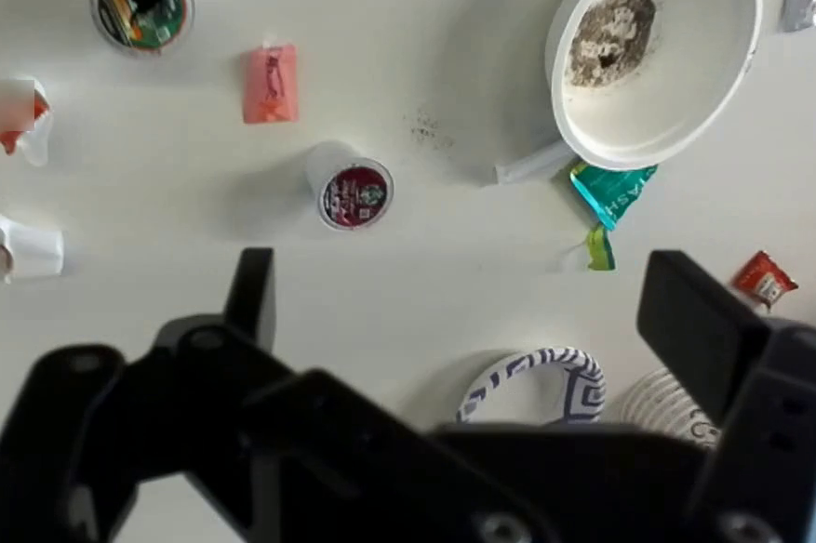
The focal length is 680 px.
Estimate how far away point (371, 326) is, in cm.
52.0
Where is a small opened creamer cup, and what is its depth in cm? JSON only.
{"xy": [36, 138], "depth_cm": 34.5}
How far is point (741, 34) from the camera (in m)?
0.441
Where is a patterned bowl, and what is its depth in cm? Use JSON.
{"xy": [585, 385], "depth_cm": 59.6}
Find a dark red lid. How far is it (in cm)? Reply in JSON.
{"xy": [359, 194], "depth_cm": 40.7}
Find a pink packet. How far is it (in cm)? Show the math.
Pixel: (271, 86)
Endpoints: (268, 44), (271, 122)
Size in the image = sqrt((271 - 268)**2 + (122 - 44)**2) = 78 px
True size ~ 4.7 cm
Depth = focal length * true size / size in the image = 680 * 4.7 / 78 = 41.0 cm
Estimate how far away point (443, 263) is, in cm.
51.4
